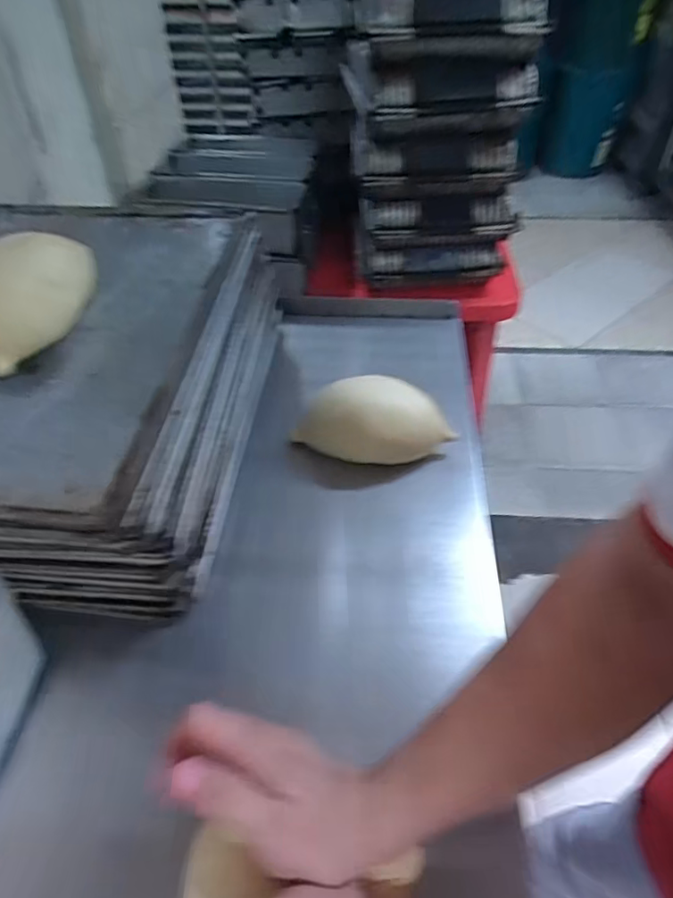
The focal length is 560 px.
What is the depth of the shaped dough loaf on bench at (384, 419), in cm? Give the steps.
Edge pixels: (294, 429), (457, 437)
Actual span ~ 17.5 cm
Span in the image = sqrt((457 - 294)**2 + (437 - 429)**2) = 163 px
Distance = focal length * actual span / span in the image = 560 * 17.5 / 163 = 60.1 cm
